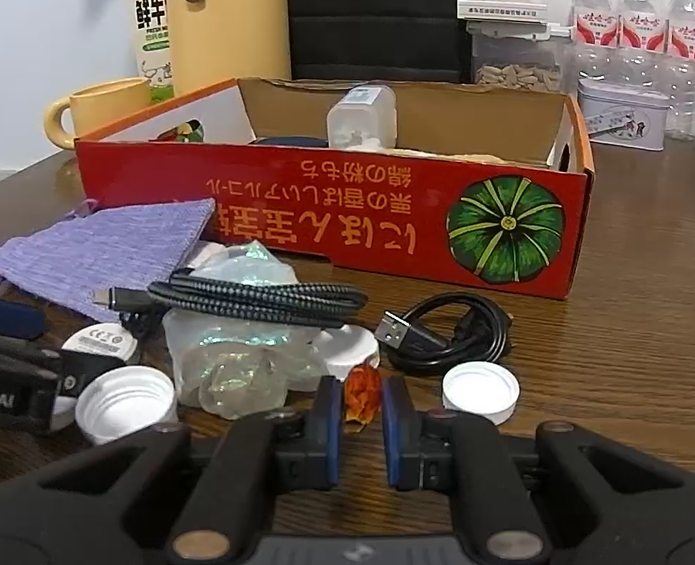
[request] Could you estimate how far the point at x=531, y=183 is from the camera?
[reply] 0.236 m
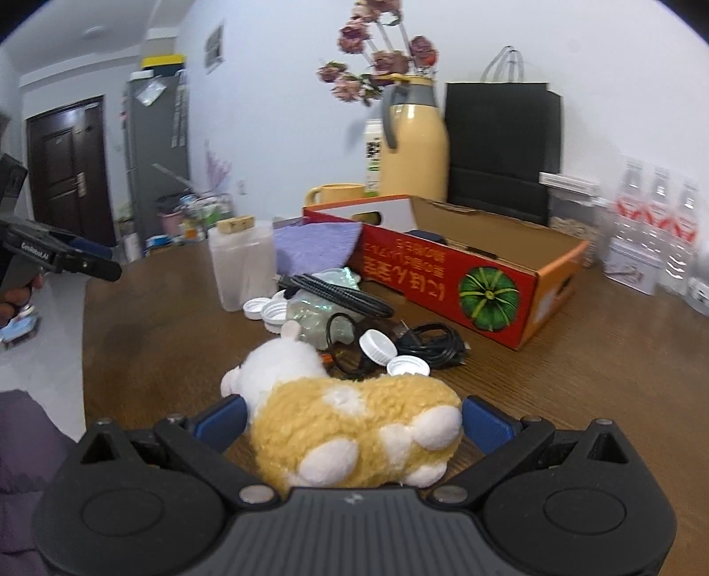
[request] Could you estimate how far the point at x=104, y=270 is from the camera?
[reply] 0.229 m
